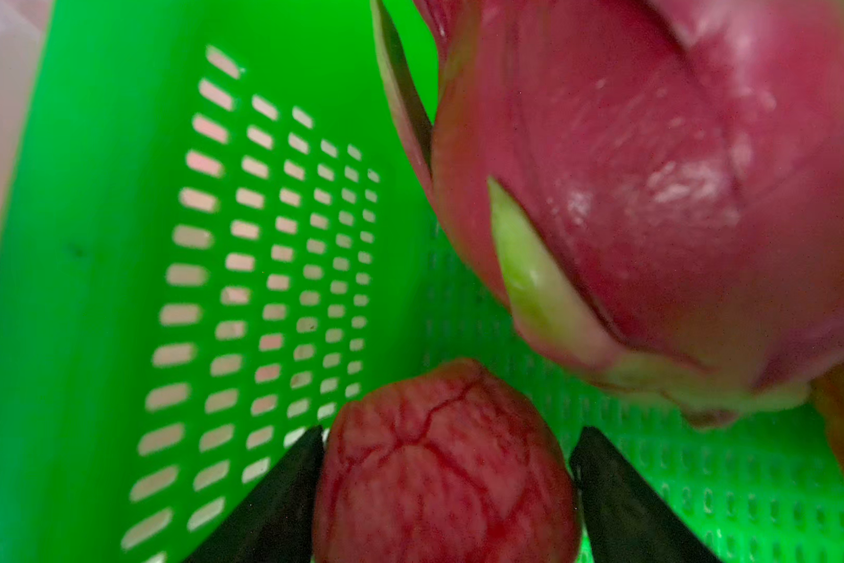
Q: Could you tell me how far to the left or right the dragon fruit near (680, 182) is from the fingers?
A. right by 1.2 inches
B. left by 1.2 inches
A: A
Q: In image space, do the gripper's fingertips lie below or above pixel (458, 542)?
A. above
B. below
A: A
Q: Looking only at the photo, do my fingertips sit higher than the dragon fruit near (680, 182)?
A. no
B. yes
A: A
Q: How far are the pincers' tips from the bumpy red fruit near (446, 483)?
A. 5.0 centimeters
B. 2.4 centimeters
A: B
